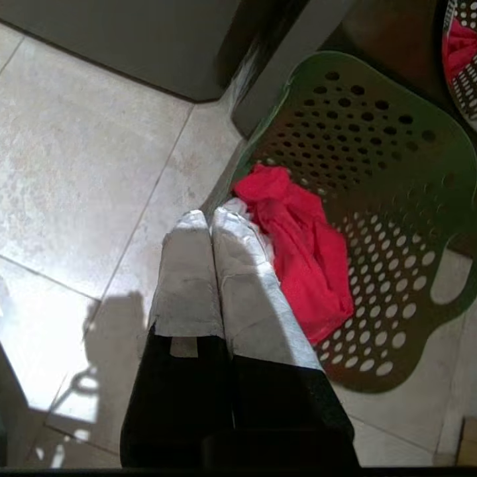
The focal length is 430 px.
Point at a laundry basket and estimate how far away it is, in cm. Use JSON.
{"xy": [371, 148], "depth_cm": 64.2}
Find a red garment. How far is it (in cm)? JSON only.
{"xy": [286, 209], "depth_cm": 65.2}
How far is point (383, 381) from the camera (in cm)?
46.9
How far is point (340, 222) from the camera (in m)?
0.768
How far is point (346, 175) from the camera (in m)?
0.713
